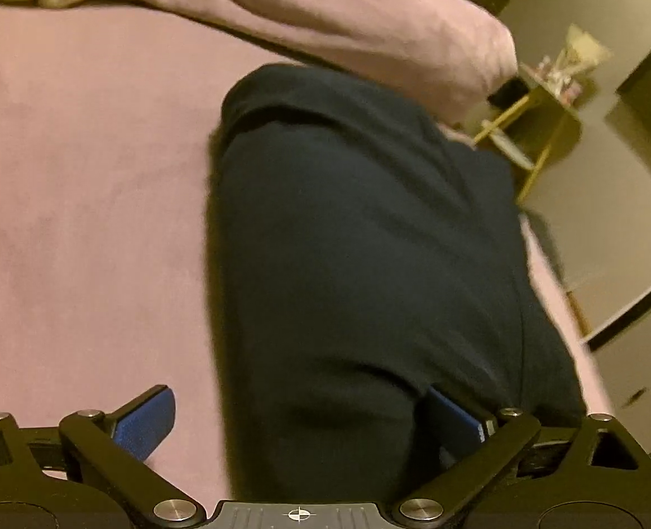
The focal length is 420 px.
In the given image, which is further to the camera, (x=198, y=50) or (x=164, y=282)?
(x=198, y=50)

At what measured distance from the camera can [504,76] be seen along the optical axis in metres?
0.732

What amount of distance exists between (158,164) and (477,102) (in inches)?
26.25

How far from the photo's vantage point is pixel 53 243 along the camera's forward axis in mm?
213

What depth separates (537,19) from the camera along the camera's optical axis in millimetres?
2271

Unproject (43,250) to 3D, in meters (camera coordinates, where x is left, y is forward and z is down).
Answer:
(0.165, 0.207, -0.011)

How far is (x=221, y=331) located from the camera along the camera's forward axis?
0.238 m

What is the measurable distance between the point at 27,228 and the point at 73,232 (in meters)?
0.031

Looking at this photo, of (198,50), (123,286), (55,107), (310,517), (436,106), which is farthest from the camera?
(436,106)

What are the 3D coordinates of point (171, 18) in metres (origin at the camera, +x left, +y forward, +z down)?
(0.228, 0.534, -0.384)

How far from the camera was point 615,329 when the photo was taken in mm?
1307

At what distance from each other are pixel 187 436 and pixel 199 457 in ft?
0.040

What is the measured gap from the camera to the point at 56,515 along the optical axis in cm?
4.8

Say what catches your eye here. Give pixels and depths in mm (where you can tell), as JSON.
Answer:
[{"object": "pink-purple bed cover", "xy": [16, 210], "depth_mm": 212}, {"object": "dark navy garment", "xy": [363, 265]}]

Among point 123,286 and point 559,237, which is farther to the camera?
point 559,237

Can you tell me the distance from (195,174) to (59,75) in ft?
0.652

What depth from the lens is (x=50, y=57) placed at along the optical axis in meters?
0.337

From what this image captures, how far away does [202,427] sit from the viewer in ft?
0.634
